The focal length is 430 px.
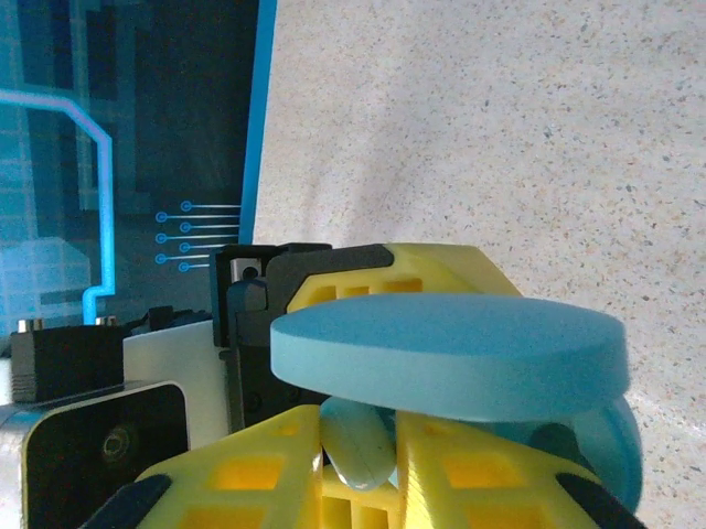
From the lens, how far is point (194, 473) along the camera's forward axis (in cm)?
6.4

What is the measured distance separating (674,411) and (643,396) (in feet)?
0.060

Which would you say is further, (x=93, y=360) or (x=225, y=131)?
(x=225, y=131)

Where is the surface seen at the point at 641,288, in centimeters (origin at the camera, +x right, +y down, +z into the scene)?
(19.2, 1.3, 28.6)

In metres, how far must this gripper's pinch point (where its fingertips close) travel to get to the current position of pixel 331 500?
0.035

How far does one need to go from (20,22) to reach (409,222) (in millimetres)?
526

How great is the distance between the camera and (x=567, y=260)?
1.061 feet

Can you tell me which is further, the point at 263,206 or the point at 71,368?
the point at 263,206

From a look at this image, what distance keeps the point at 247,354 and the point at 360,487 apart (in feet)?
0.197

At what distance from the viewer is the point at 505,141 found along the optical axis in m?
0.355

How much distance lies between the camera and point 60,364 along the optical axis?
0.098 m

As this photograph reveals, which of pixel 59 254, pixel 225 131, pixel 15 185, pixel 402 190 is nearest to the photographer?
pixel 402 190

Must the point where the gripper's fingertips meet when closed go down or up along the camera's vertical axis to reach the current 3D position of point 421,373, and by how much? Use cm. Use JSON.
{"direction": "up", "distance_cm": 2.2}

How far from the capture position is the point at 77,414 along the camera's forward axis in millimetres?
90

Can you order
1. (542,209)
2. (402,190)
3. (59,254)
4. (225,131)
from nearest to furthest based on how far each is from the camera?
(542,209)
(402,190)
(59,254)
(225,131)

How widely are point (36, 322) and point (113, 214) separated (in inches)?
25.22

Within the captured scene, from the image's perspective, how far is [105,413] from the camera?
95 millimetres

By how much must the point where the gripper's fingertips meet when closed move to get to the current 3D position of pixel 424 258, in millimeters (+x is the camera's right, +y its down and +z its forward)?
(15, -37, 8)

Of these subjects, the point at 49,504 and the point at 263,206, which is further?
the point at 263,206

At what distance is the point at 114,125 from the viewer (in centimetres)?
61.3

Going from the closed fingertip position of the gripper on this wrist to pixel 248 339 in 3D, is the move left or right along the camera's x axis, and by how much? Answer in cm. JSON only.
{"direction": "left", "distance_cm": 3.3}

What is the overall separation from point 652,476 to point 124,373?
1.101 feet

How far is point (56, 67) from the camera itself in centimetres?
55.1

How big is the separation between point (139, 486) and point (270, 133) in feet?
2.114

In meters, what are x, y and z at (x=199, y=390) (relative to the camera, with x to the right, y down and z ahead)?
(-0.050, 0.039, 0.138)

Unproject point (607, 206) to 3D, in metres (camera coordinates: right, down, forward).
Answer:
(0.176, -0.043, 0.299)

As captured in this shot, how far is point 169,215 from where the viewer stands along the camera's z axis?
708 mm
